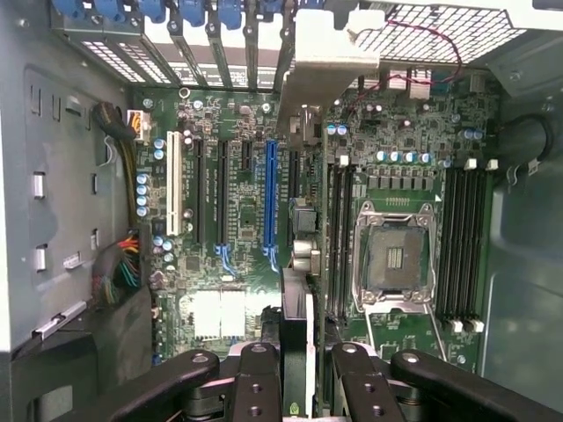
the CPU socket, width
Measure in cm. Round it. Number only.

7

